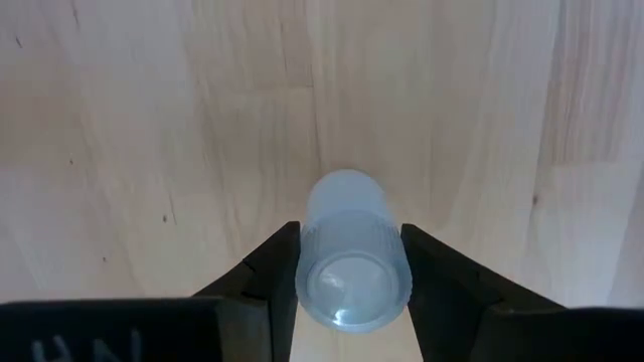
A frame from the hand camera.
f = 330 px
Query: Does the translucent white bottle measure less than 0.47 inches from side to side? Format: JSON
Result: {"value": false}
